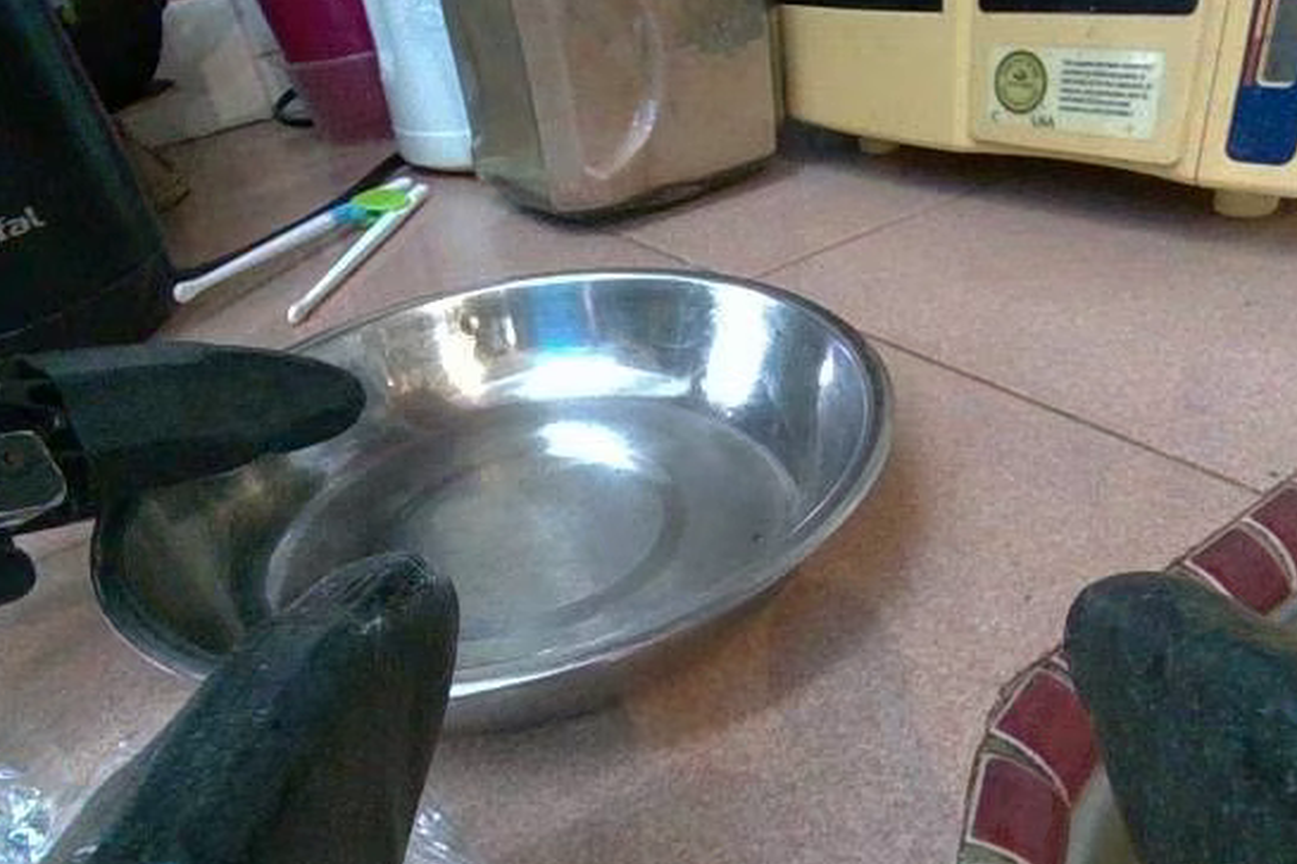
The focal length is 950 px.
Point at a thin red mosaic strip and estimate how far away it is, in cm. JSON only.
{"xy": [1017, 817], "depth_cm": 14.4}
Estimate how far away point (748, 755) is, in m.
0.161
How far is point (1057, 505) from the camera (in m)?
0.204
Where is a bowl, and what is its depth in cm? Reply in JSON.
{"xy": [615, 451], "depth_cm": 24.3}
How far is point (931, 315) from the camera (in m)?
0.284
